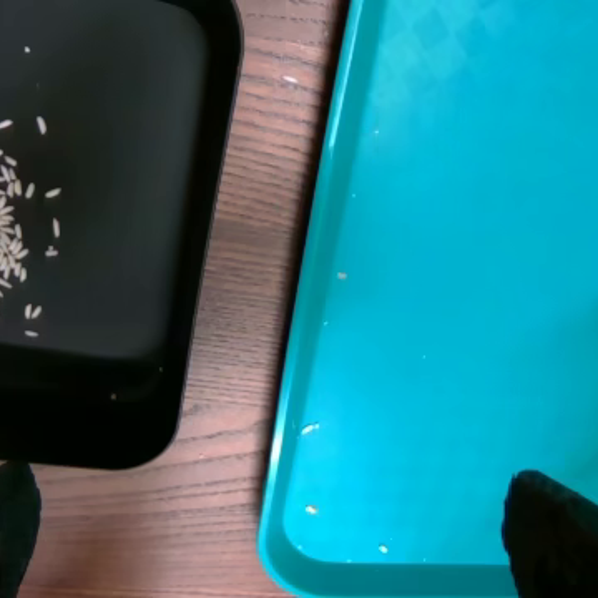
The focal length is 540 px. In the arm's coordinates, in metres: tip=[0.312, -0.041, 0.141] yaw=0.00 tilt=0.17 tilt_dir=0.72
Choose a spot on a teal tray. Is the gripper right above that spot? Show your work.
Teal tray: pixel (547, 326)
Going straight down, the gripper lands at: (229, 262)
Error right in the image ≈ 0.154 m
Error up in the image ≈ -0.035 m
Image right, in the arm's axes = (cos(yaw), sin(yaw)) = (cos(0.00), sin(0.00)) = (1.000, 0.000)
Image up, in the arm's axes = (-sin(yaw), cos(yaw)) = (0.000, 1.000)
Move = error right * image right + error up * image up = 0.154 * (1.000, 0.000) + (-0.035) * (0.000, 1.000) = (0.154, -0.035) m
Goal = tip + move = (0.312, -0.041) + (0.154, -0.035) = (0.466, -0.076) m
Distance to move = sqrt(0.154^2 + (-0.035)^2) = 0.158 m
Lined up (within 0.02 m)? 0.158 >= 0.02, so no
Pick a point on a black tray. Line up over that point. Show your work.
Black tray: pixel (127, 75)
Going straight down, the gripper lands at: (229, 262)
Error right in the image ≈ -0.037 m
Error up in the image ≈ 0.075 m
Image right, in the arm's axes = (cos(yaw), sin(yaw)) = (cos(0.00), sin(0.00)) = (1.000, 0.000)
Image up, in the arm's axes = (-sin(yaw), cos(yaw)) = (0.000, 1.000)
Move = error right * image right + error up * image up = -0.037 * (1.000, 0.000) + 0.075 * (0.000, 1.000) = (-0.037, 0.075) m
Goal = tip + move = (0.312, -0.041) + (-0.037, 0.075) = (0.275, 0.034) m
Distance to move = sqrt((-0.037)^2 + 0.075^2) = 0.084 m
Lined up to begin with (within 0.02 m)? 0.084 >= 0.02, so no
